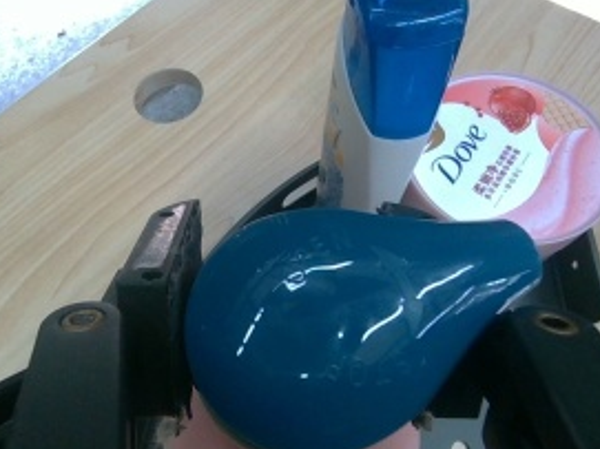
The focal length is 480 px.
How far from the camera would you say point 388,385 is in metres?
0.075

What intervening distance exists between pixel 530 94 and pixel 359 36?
0.141m

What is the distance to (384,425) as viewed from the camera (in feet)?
0.252

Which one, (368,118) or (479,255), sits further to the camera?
(368,118)

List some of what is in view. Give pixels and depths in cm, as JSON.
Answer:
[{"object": "blue-capped bottle", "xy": [353, 335], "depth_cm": 7.4}]

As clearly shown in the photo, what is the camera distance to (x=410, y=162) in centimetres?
17.7

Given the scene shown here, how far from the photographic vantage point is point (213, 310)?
0.078 metres

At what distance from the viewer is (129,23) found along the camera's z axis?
366mm

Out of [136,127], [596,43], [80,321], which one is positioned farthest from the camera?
[596,43]

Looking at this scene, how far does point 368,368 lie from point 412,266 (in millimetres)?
18

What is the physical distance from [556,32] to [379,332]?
0.373 m

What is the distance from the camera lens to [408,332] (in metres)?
0.076

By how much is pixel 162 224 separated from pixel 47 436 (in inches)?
2.03

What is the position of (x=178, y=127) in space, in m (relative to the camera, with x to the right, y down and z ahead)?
(-0.084, -0.067, 0.324)

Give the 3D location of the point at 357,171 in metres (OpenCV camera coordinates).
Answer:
(0.021, -0.020, 0.185)

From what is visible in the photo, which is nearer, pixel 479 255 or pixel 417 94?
pixel 479 255

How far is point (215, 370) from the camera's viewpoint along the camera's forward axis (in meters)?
0.075

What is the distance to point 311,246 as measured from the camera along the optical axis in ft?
0.266
